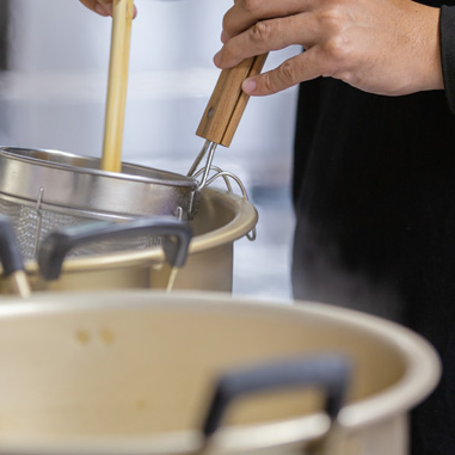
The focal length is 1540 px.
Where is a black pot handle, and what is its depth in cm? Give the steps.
Location: (111, 232)
Edge pixels: (38, 250), (190, 232)
Apparent size = sqrt((190 - 38)^2 + (250 - 232)^2) = 153 px
Actual size ≈ 8.9 cm
Depth = focal length * actual size / apparent size = 1540 * 8.9 / 153 = 89.6 cm
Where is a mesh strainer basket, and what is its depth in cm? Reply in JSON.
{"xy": [84, 195], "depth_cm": 105.4}
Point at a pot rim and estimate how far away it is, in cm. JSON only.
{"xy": [105, 444], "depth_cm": 71.1}
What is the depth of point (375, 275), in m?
1.33
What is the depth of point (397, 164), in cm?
128.5
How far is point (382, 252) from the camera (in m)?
1.31
